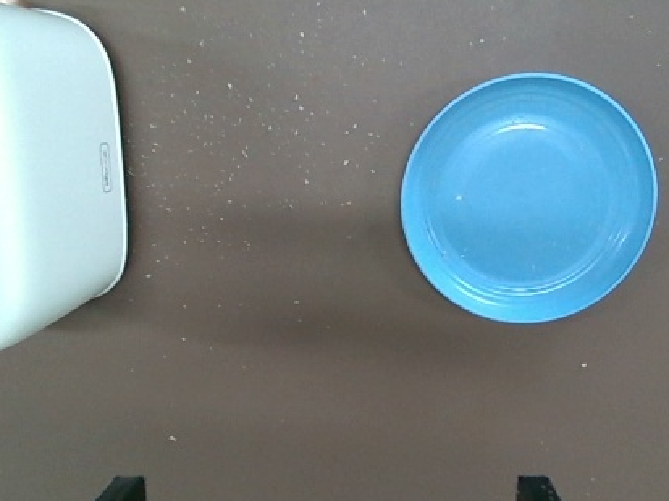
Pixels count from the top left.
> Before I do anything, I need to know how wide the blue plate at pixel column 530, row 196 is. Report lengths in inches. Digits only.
7.8
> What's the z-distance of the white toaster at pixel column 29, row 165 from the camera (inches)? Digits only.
14.9
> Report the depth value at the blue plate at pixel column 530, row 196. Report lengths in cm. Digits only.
50.4
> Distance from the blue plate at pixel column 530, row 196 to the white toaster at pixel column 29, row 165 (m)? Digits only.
0.359
